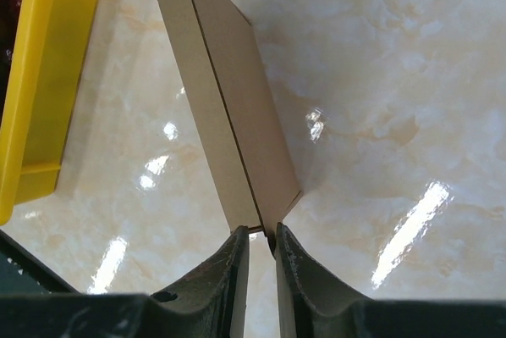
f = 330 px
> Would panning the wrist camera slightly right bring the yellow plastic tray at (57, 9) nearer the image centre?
No
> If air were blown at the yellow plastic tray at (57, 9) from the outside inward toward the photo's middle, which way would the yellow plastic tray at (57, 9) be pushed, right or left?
Right
